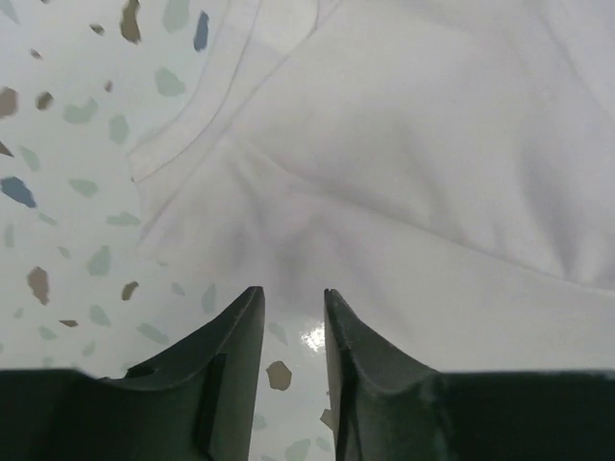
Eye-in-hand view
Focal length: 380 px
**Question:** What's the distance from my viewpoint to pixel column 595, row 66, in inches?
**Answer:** roughly 6.1 inches

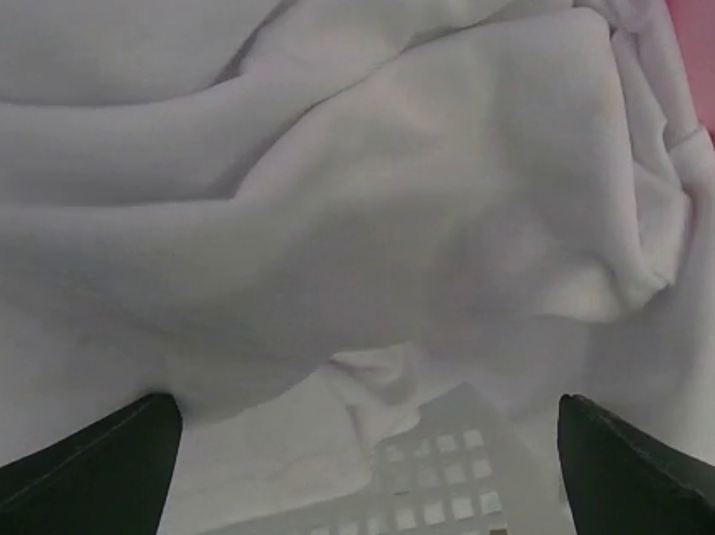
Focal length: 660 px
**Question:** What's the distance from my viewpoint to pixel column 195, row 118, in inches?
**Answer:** roughly 4.6 inches

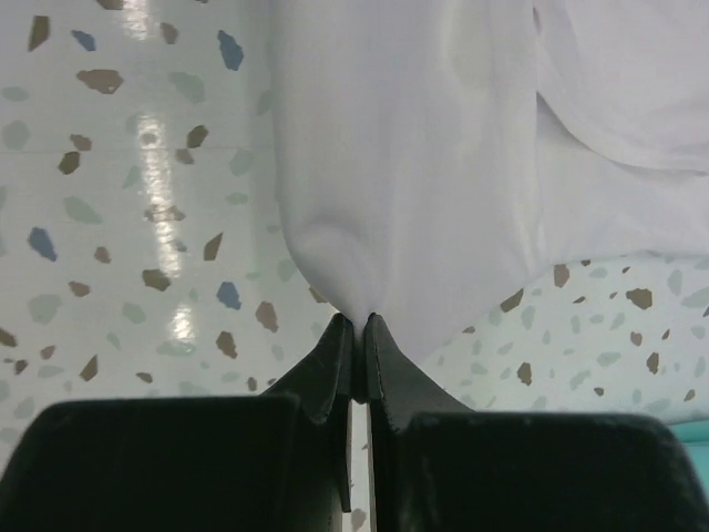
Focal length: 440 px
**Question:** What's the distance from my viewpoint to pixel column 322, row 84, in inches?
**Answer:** roughly 8.7 inches

